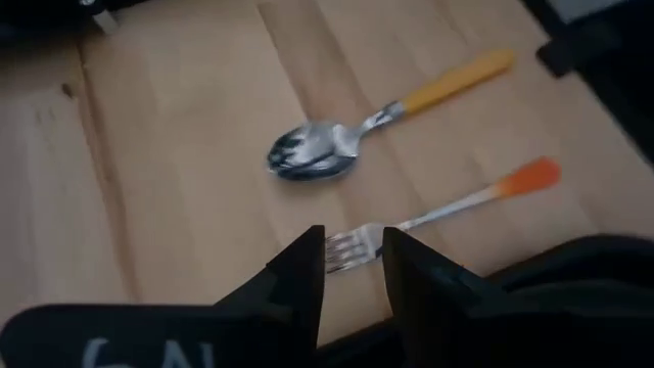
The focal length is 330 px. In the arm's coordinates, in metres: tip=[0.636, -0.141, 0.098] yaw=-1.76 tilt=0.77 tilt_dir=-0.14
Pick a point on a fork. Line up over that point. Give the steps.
Fork: pixel (353, 248)
Going straight down, the gripper lands at: (355, 283)
Gap right in the image: about 0.000 m
Gap up in the image: about 0.020 m
Image right, in the arm's axes = (cos(yaw), sin(yaw)) = (cos(-1.76), sin(-1.76)) = (-0.188, -0.982)
Image up, in the arm's axes = (-sin(yaw), cos(yaw)) = (0.982, -0.188)
Move = gap right * image right + gap up * image up = 0.000 * (-0.188, -0.982) + 0.020 * (0.982, -0.188) = (0.020, -0.004) m
Target = tip + move = (0.636, -0.141) + (0.020, -0.004) = (0.656, -0.145) m
Length of the move = sqrt(0.020^2 + (-0.004)^2) = 0.02040 m
Lined up to begin with (within 0.02 m)? 0.02040 >= 0.02, so no
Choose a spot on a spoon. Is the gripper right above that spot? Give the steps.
Spoon: pixel (314, 152)
Going straight down, the gripper lands at: (355, 283)
Gap right in the image: about -0.022 m
Gap up in the image: about 0.072 m
Image right, in the arm's axes = (cos(yaw), sin(yaw)) = (cos(-1.76), sin(-1.76)) = (-0.188, -0.982)
Image up, in the arm's axes = (-sin(yaw), cos(yaw)) = (0.982, -0.188)
Move = gap right * image right + gap up * image up = -0.022 * (-0.188, -0.982) + 0.072 * (0.982, -0.188) = (0.075, 0.008) m
Target = tip + move = (0.636, -0.141) + (0.075, 0.008) = (0.711, -0.133) m
Length of the move = sqrt(0.075^2 + 0.008^2) = 0.075 m
Lined up (within 0.02 m)? 0.075 >= 0.02, so no
